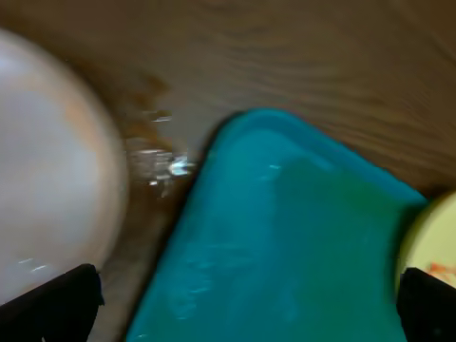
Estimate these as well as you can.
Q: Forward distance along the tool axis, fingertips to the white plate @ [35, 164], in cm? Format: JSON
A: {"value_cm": 10.7}
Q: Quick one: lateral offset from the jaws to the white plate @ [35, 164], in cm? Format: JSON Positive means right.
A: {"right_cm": -13.7}
